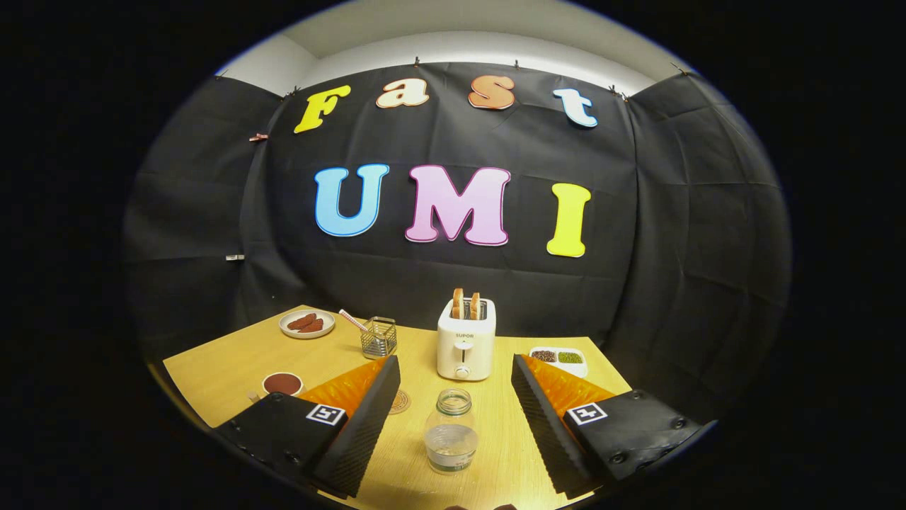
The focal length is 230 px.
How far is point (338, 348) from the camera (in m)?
0.55
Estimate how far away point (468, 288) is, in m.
0.81
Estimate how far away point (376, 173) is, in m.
0.77
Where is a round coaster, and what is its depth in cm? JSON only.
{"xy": [400, 402], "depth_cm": 35.6}
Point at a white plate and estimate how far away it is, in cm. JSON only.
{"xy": [300, 314], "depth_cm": 69.8}
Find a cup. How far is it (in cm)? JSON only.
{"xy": [284, 383], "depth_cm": 26.6}
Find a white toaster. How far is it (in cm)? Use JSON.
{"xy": [463, 333], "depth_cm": 44.0}
